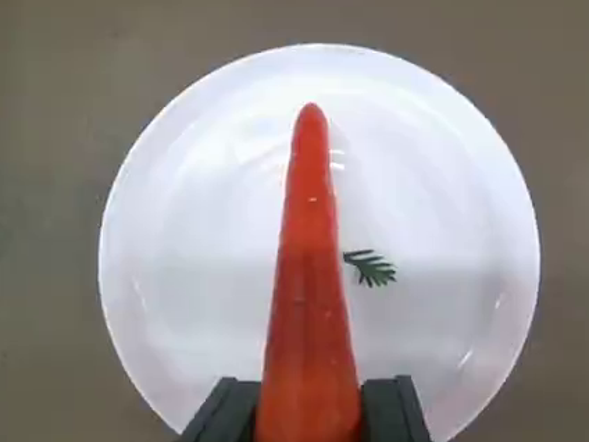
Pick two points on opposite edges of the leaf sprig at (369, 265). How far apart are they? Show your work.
Physical span ≈ 1.7 cm
Edge pixels: (367, 249), (372, 286)
Span in pixels = √((372 - 367)² + (286 - 249)²) = 37 px
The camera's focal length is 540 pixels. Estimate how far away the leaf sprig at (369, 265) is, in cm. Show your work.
Depth = focal length × physical span / span in pixels = 540 × 1.7 / 37 = 24.8 cm
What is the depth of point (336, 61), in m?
0.22
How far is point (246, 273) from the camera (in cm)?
23.1
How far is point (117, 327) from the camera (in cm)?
21.8
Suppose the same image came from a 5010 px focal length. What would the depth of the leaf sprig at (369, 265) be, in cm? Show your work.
Depth = focal length × physical span / span in pixels = 5010 × 1.7 / 37 = 230.2 cm
